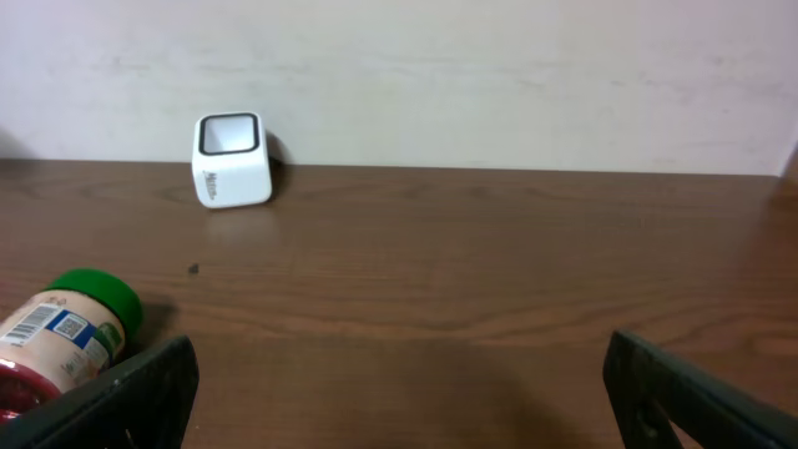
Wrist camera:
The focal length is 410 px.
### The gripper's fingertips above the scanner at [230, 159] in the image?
no

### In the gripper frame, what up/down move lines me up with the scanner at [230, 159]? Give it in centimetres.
5.7 down

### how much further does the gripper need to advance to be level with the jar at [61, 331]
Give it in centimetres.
12.1

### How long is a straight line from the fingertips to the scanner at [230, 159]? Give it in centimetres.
44.1

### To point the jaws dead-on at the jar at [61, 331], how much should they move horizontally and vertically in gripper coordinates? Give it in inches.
8.0 left, 3.5 down

